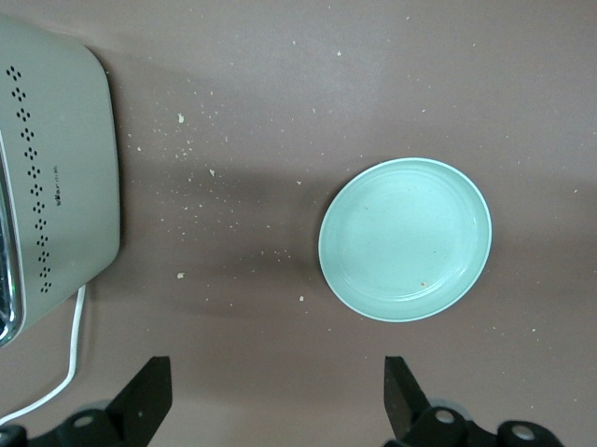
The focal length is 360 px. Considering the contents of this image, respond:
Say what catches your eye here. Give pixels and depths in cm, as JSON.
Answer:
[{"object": "toaster", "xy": [57, 185], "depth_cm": 28.4}, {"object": "mint-green plate", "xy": [406, 237], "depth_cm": 43.0}]

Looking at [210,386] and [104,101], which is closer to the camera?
[104,101]

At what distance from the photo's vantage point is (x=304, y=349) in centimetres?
47.7

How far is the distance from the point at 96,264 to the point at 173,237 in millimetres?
88

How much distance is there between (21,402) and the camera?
1.599 ft

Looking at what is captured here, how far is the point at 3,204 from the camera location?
0.772 feet

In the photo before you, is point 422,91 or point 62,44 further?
point 422,91

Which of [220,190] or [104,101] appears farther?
[220,190]

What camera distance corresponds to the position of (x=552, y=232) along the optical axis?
1.436 ft

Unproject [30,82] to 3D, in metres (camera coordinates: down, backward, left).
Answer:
(-0.102, -0.253, 0.191)

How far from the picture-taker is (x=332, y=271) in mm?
431

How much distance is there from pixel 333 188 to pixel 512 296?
0.900ft

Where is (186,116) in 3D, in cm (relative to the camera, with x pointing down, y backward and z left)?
(-12.0, -38.8, 12.5)

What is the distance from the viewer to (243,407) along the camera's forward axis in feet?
1.648

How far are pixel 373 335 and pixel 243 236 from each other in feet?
0.704

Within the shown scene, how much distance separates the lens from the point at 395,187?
1.349 ft

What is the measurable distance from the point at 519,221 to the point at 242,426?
460mm

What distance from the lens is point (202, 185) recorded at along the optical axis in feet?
1.346
